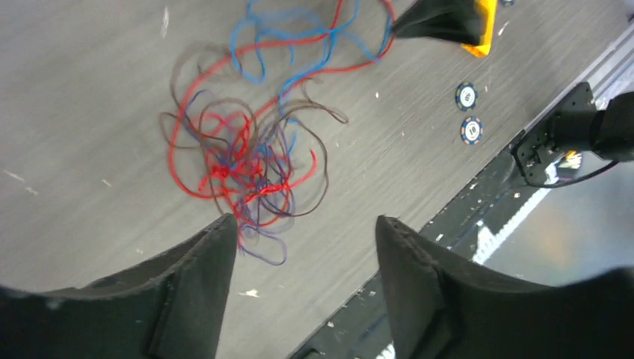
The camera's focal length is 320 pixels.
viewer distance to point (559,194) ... 56.1 centimeters
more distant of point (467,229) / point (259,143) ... point (467,229)
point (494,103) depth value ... 47.6 centimeters
